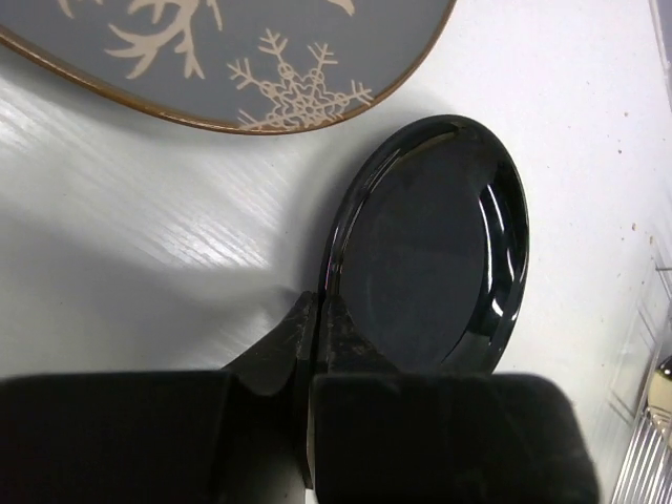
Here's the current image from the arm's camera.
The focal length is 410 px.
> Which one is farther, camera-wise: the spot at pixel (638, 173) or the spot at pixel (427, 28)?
The spot at pixel (638, 173).
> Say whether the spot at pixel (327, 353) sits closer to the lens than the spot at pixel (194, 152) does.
Yes.
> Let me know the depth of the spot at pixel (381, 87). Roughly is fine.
15 cm.
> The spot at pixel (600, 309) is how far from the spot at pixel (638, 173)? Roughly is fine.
14 cm.
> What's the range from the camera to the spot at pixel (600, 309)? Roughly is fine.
37 cm.
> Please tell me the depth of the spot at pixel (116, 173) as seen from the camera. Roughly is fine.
12 cm.
